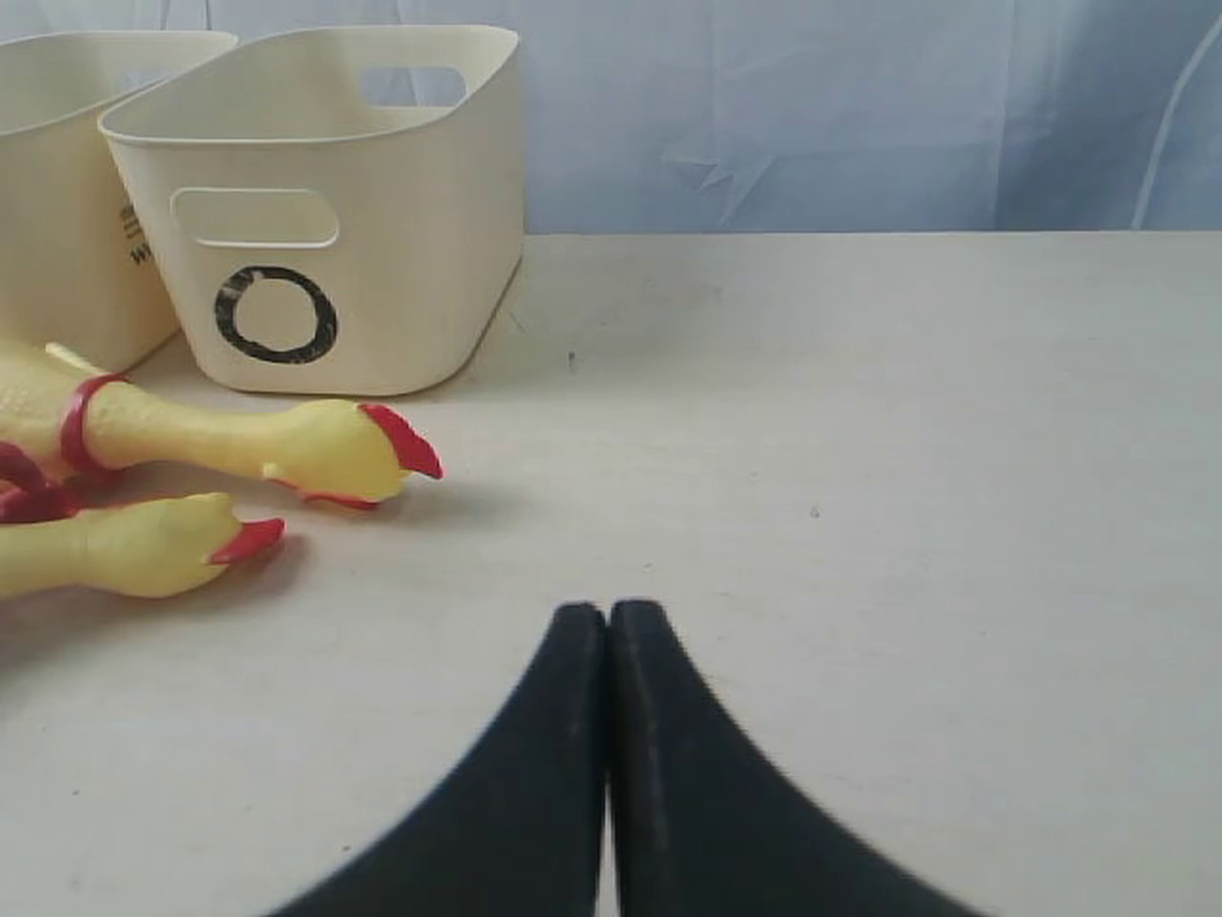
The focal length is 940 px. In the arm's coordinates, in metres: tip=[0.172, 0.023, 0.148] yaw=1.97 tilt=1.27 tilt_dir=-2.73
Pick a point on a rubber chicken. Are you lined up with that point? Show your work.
Rubber chicken: at (79, 419)
Going straight down, the gripper lands: below the image
Error right in the image ≈ -0.232 m
Error up in the image ≈ 0.253 m
Image right, in the arm's axes = (cos(yaw), sin(yaw)) = (cos(1.97), sin(1.97)) = (-0.389, 0.921)
Image up, in the arm's axes = (-sin(yaw), cos(yaw)) = (-0.921, -0.389)
Move = error right × image right + error up × image up = -0.232 × (-0.389, 0.921) + 0.253 × (-0.921, -0.389) = (-0.143, -0.312) m
Goal = tip + move = (0.172, 0.023) + (-0.143, -0.312) = (0.029, -0.289) m
Length of the move = √((-0.143)² + (-0.312)²) = 0.343 m
Lined up (within 0.02 m)? 0.343 ≥ 0.02, so no
